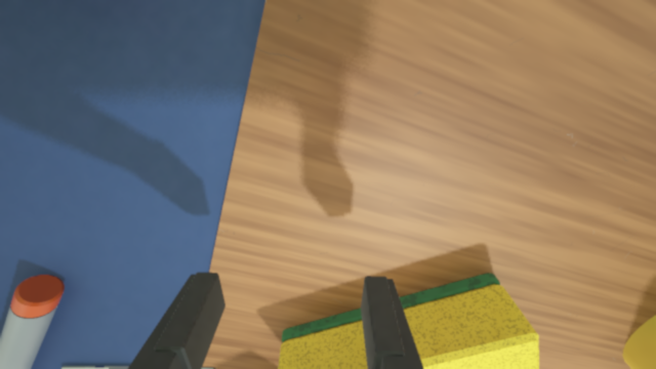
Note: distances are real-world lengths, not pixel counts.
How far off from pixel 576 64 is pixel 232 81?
0.352 feet

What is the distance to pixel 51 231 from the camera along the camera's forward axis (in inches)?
4.39

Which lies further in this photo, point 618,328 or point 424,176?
point 618,328

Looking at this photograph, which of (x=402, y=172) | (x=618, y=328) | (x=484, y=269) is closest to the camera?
(x=402, y=172)

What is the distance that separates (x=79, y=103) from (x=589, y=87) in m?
0.164

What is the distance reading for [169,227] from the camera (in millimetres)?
112

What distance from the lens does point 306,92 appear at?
8.7 cm

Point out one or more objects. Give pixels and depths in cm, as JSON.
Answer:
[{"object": "marker", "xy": [29, 320], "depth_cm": 11.6}]

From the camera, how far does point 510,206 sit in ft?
0.366

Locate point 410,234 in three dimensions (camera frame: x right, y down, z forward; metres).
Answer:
(0.035, 0.021, 0.117)

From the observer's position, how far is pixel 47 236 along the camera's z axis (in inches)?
4.43

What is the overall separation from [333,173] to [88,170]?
0.289 feet

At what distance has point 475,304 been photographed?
0.119 m

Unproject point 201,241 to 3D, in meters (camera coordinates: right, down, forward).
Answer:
(-0.053, 0.024, 0.117)

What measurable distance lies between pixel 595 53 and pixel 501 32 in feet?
0.103

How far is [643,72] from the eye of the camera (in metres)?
0.088

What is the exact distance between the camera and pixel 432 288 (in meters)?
0.132
